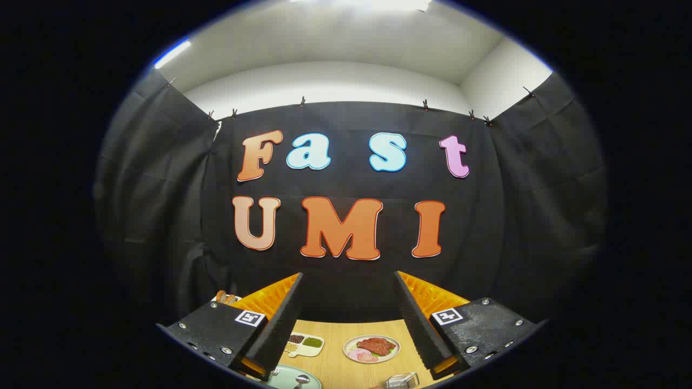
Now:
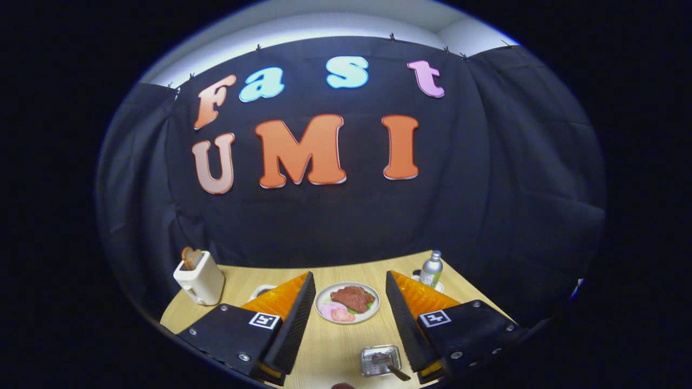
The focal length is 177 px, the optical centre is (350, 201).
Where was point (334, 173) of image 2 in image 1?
[370, 252]
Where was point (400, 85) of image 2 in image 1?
[432, 166]
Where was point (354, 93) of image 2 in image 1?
[393, 176]
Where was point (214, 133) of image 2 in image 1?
[258, 191]
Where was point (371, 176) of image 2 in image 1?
[401, 254]
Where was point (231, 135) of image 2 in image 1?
[277, 200]
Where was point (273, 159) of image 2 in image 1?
[317, 233]
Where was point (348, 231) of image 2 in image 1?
[375, 298]
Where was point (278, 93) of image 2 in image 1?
[325, 166]
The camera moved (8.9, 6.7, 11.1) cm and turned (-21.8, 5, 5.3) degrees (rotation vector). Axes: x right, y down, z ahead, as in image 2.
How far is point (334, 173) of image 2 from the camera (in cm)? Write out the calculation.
Same point in image 1: (370, 252)
Lens distortion: too large to triangulate
Depth by eye ≈ 68.8 cm
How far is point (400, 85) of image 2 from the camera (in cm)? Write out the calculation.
Same point in image 1: (432, 166)
Lens distortion: too large to triangulate
Depth by eye ≈ 58.5 cm
